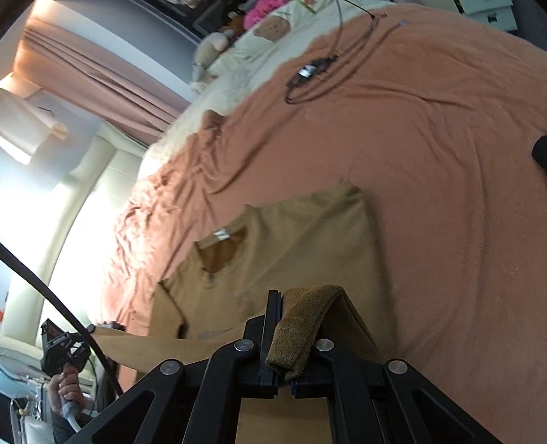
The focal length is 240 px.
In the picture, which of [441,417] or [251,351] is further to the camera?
[251,351]

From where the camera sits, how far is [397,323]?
0.185 metres

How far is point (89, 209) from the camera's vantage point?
3.786 ft

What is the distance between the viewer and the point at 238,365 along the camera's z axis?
0.074 metres

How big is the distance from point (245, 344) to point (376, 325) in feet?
0.501

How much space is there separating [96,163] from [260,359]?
1713mm

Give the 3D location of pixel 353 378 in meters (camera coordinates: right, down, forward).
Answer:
(0.025, 0.049, 0.063)

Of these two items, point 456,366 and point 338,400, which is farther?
point 456,366

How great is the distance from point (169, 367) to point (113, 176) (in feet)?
5.416

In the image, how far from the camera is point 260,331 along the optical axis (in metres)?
0.097

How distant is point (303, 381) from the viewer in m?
0.070

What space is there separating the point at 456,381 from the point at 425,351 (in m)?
0.041

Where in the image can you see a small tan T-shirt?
(305, 239)

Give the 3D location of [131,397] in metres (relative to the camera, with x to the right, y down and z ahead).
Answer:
(-0.044, 0.052, 0.051)

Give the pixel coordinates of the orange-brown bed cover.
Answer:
[461, 208]

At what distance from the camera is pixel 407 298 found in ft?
0.634

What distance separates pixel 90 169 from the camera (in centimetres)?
123.0

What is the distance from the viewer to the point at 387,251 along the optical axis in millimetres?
232

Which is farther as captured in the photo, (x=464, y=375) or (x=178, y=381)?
(x=464, y=375)
